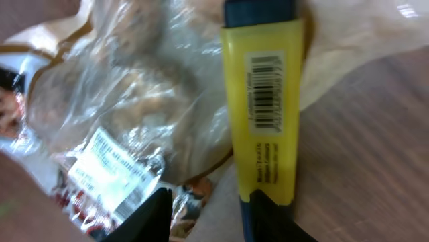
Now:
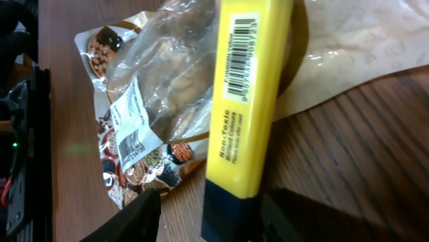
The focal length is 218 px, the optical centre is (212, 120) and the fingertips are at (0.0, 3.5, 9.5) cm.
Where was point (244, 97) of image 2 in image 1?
[277, 129]
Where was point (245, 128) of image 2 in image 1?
[283, 152]
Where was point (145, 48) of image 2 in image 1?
[95, 88]
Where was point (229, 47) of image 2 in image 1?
[249, 86]
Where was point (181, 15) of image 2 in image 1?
[137, 37]
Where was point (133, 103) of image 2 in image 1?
[111, 159]
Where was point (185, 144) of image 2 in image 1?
[203, 179]
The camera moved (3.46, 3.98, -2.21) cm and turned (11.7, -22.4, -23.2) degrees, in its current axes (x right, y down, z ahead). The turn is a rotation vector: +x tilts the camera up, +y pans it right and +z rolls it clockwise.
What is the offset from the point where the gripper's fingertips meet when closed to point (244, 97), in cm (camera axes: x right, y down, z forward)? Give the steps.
Same point in image 1: (277, 129)
Lens distortion: small
Corrected for the turn = (277, 129) rotated by (-11.7, 22.4, 23.2) degrees = (369, 234)
Parallax in y = 234 - 97 = 137 px
Pixels from centre = 234 - 120 = 114 px
Depth = (focal length × move down - pixels from centre × move ahead) / parallax = (218 × 3.98 - 114 × (-2.21)) / 137 = (867.64 - (-251.94)) / 137 = 1119.58 / 137 = 8.2 cm
Right of the camera = (x - centre x) × depth / focal length = (244 - 212) × 8.2 / 218 = 1.2 cm
Down from the camera = (y - centre y) × depth / focal length = (97 - 120) × 8.2 / 218 = -0.9 cm
Offset = (right, down, depth) - fingertips = (1.2, -0.9, 8.2) - (0.0, 3.5, 9.5) = (1.2, -4.4, -1.3) cm
Between the fingers? no
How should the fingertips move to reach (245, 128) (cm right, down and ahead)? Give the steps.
Same point in image 1: (283, 152)
Lens distortion: small
Corrected for the turn = (283, 152) rotated by (-11.7, 22.4, 23.2) degrees = (368, 268)
Parallax in y = 268 - 128 = 140 px
Pixels from centre = 268 - 120 = 148 px
Depth = (focal length × move down - pixels from centre × move ahead) / parallax = (218 × 3.98 - 148 × (-2.21)) / 140 = (867.64 - (-327.08)) / 140 = 1194.72 / 140 = 8.5 cm
Right of the camera = (x - centre x) × depth / focal length = (245 - 212) × 8.5 / 218 = 1.3 cm
Down from the camera = (y - centre y) × depth / focal length = (128 - 120) × 8.5 / 218 = 0.3 cm
Offset = (right, down, depth) - fingertips = (1.3, 0.3, 8.5) - (0.0, 3.5, 9.5) = (1.3, -3.2, -1.0) cm
Between the fingers? no
